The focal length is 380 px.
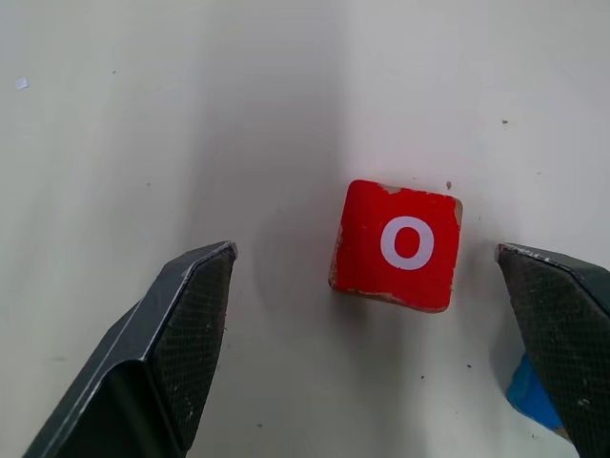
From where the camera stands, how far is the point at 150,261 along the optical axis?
11.3cm

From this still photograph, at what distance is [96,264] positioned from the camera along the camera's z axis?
113 millimetres

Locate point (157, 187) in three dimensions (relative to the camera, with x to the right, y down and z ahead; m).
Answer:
(-0.045, -0.013, 0.120)

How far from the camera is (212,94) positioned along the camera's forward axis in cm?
12.8

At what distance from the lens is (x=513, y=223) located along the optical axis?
0.11m

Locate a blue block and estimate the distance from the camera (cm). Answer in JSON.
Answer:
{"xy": [533, 395], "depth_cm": 9.3}

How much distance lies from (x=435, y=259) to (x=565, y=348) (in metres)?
0.04

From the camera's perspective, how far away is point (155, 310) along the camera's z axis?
0.214ft

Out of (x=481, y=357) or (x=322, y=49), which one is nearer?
(x=481, y=357)

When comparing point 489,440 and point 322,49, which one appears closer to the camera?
point 489,440

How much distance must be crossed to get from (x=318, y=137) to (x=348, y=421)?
0.274ft

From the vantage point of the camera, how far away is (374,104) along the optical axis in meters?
0.12

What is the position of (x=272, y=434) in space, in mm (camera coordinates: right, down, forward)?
(-7, 54, 98)

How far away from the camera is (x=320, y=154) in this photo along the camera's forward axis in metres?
0.12

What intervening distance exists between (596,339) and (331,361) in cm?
6.0

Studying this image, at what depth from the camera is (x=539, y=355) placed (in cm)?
7.8
